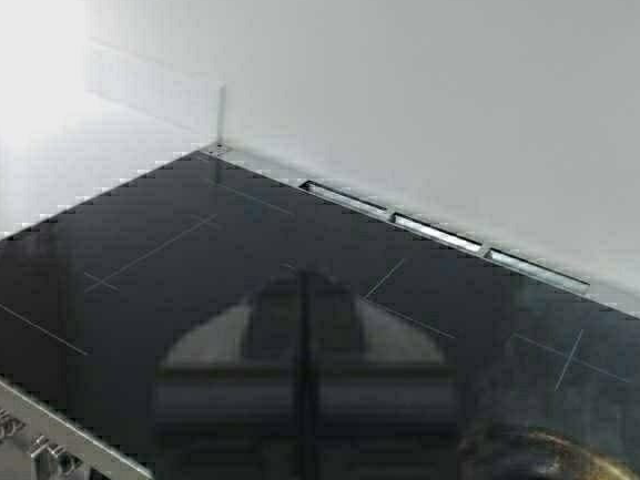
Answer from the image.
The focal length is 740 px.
depth to the point at column 150, row 132: 1184 mm
the point at column 155, row 23 depth (from camera): 1154 mm
Euclidean the point at column 507, row 337–the point at column 255, row 150: 515 mm
the point at column 507, row 337 camera distance: 828 mm
lens-to-point at column 255, row 150 distance: 1153 mm
sensor-to-point at column 327, row 161 distance: 1097 mm
the point at column 355, row 211 to the point at column 155, row 23 straight line: 439 mm
the point at column 377, row 230 distance from viewpoint: 1003 mm
